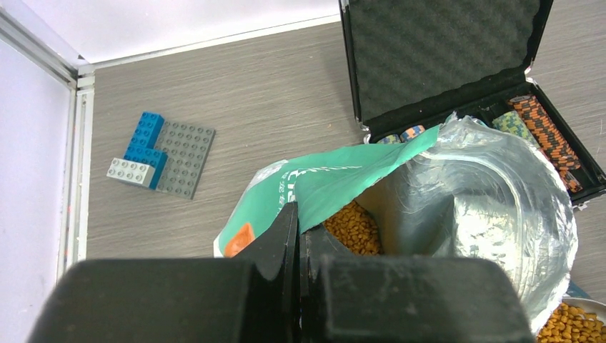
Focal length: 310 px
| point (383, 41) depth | 41 centimetres. |
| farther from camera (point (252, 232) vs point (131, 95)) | Point (131, 95). |
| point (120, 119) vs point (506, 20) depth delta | 13 centimetres. |
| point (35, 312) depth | 48 centimetres. |
